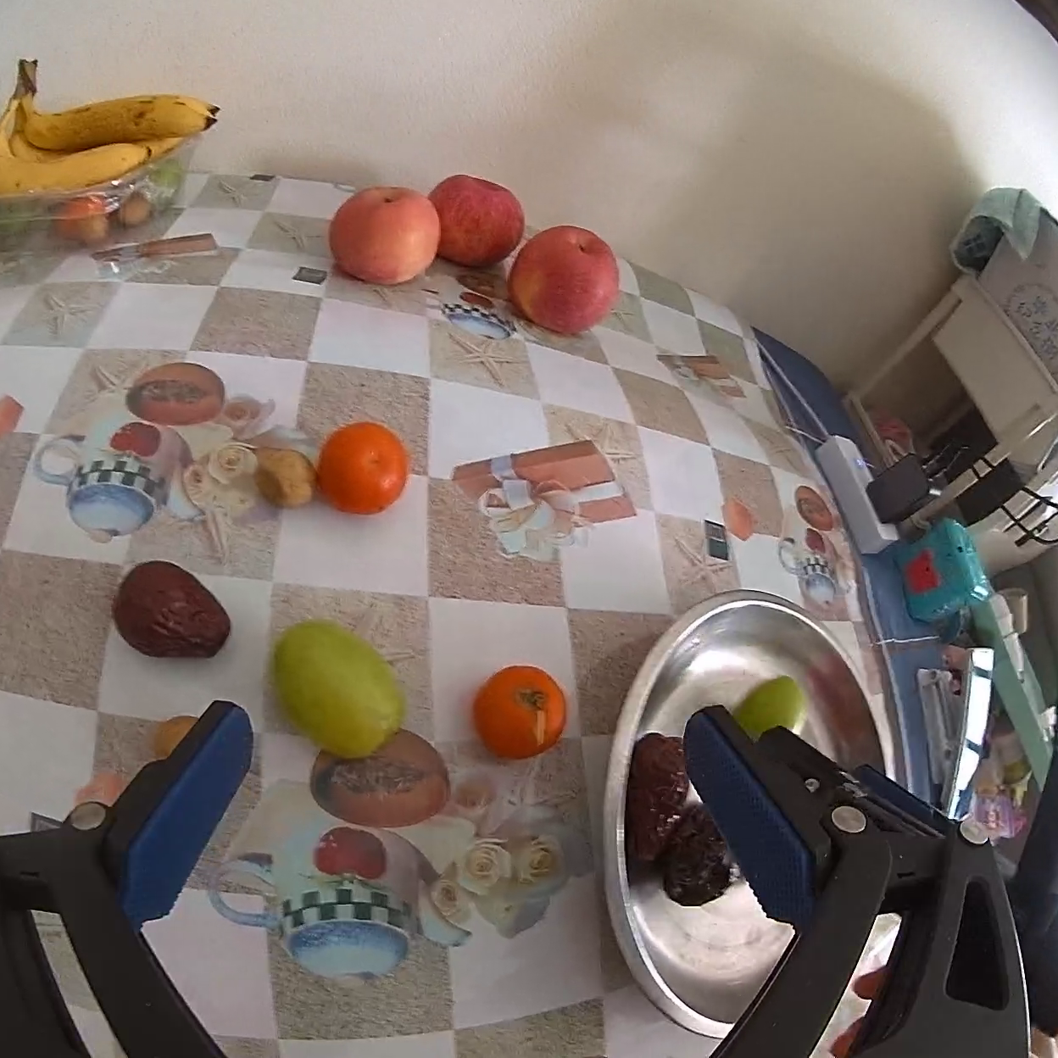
1. Which way must the brown fruit at (164, 612) move to be centred horizontally in the photo, right or left?
right
2. To get to the brown fruit at (164, 612), does the steel plate at (701, 964) need to travel up or down in the frame?
up
3. To end up at the brown fruit at (164, 612), should the green fruit at (334, 684) be nudged left or right?
left
4. Is the measured width of the green fruit at (334, 684) above 2 cm? Reply YES or NO.
YES.
5. How do I get the green fruit at (334, 684) to the location of the steel plate at (701, 964)? Answer in camera directions: left/right, up/down, forward/back. I need it in centimeters. No need to be exact. Positive means right and up and forward.
15, -15, 1
